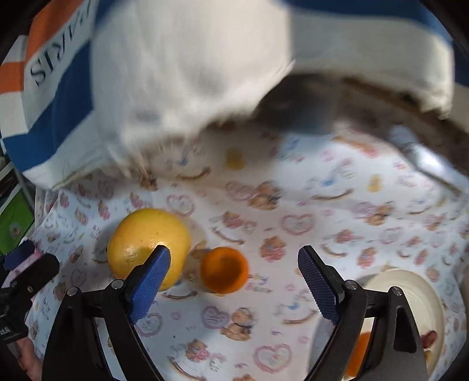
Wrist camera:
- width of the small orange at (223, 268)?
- About 0.046 meters, judging by the image.
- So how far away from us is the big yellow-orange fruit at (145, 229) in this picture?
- It's roughly 0.138 meters from the lens.
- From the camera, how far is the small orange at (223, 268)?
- 0.161 meters, roughly.
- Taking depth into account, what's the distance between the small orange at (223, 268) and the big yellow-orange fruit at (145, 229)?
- About 0.080 meters, straight-line.
